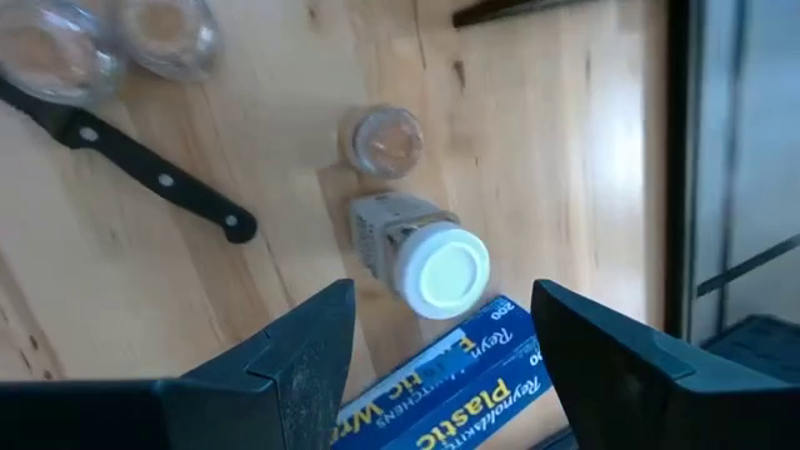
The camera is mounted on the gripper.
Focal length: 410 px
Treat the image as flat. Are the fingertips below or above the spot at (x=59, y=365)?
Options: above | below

above

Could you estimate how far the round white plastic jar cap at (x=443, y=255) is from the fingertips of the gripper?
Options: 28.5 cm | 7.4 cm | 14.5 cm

7.4 cm

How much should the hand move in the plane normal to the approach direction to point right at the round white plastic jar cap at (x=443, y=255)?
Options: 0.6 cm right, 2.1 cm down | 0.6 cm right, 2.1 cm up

0.6 cm right, 2.1 cm down

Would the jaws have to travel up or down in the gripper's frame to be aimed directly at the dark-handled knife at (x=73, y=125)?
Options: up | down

up

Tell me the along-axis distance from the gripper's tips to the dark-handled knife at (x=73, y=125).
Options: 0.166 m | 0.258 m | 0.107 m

0.107 m

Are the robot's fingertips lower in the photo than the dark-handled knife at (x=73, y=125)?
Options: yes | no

yes

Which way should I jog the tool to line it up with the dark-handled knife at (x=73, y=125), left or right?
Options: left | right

left

